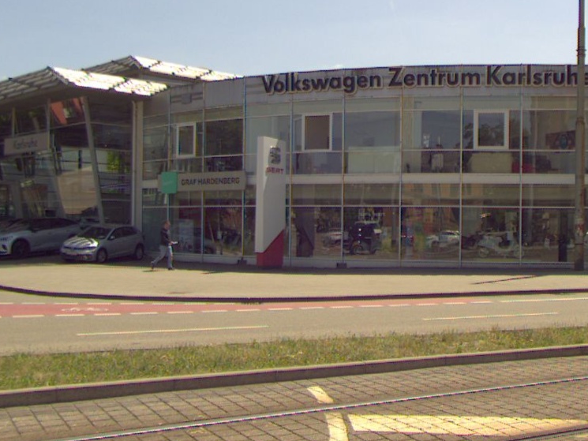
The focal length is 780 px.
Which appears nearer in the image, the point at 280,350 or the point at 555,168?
the point at 280,350

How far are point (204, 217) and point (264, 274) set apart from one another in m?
14.6

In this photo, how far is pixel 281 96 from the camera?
3116 cm

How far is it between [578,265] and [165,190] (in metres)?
17.6

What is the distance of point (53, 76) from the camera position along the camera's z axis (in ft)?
107

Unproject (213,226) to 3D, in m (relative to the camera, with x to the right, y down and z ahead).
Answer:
(-3.41, 0.27, 33.35)

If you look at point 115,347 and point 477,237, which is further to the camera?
point 477,237

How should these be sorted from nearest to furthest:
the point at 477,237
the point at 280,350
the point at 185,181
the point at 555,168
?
the point at 280,350, the point at 555,168, the point at 477,237, the point at 185,181

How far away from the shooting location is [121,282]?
20.8m

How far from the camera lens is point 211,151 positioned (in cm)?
3399

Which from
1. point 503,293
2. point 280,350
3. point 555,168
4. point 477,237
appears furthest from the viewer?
point 477,237

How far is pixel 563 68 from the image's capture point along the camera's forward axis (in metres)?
27.8

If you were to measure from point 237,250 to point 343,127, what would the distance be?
24.1ft

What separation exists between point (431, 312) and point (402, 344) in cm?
513

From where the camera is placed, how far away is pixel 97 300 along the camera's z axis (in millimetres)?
16464

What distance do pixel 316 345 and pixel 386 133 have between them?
24738mm

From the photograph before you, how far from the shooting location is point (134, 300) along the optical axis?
1632cm

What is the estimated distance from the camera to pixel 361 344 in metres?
8.52

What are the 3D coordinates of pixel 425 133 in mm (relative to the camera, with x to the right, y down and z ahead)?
(4857, -3102, 28526)

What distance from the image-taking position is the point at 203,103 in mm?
33418

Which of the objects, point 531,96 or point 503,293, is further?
point 531,96

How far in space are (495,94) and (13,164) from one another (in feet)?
90.5

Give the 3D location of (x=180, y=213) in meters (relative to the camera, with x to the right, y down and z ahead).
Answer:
(-4.93, -0.29, 34.21)
